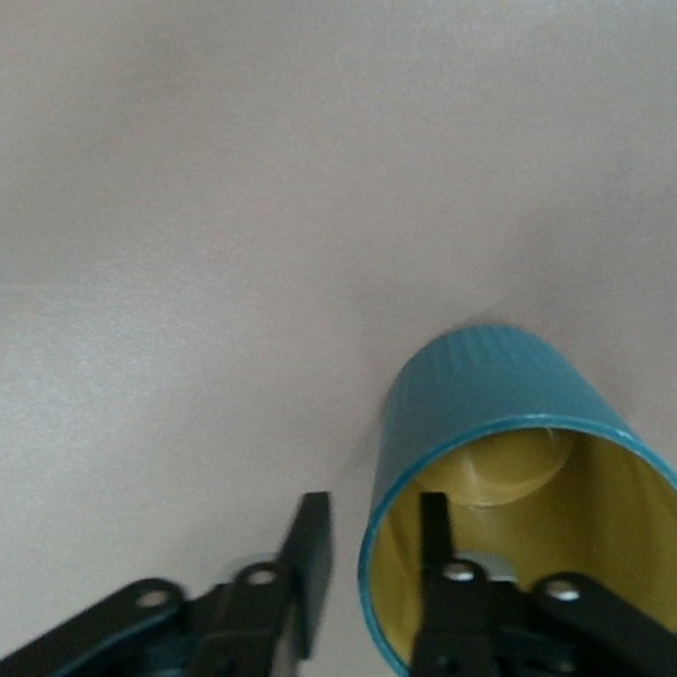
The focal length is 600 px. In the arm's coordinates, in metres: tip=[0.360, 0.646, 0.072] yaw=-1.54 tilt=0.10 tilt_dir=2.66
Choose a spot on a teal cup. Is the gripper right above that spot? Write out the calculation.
Teal cup: pixel (497, 427)
Where the gripper would land: (373, 525)
Offset right in the image ≈ 0.031 m
Offset up in the image ≈ 0.036 m
Image right, in the arm's axes = (cos(yaw), sin(yaw)) = (cos(-1.54), sin(-1.54)) = (0.031, -1.000)
Image up, in the arm's axes = (-sin(yaw), cos(yaw)) = (1.000, 0.031)
Move = offset right · image right + offset up · image up = 0.031 · (0.031, -1.000) + 0.036 · (1.000, 0.031) = (0.037, -0.030) m
Goal = tip + move = (0.360, 0.646) + (0.037, -0.030) = (0.397, 0.616) m
Distance to move = √(0.037² + (-0.030)²) = 0.048 m
Lined up (within 0.02 m)? 0.048 ≥ 0.02, so no
